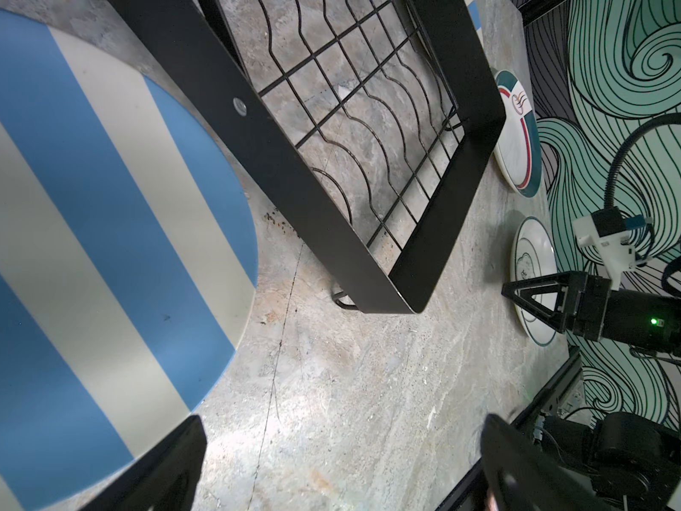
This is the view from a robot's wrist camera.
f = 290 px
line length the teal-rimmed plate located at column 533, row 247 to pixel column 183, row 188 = 558 mm
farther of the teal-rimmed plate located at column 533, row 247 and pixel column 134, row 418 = the teal-rimmed plate located at column 533, row 247
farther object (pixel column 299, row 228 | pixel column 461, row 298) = pixel column 461, row 298
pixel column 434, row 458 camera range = 295 mm
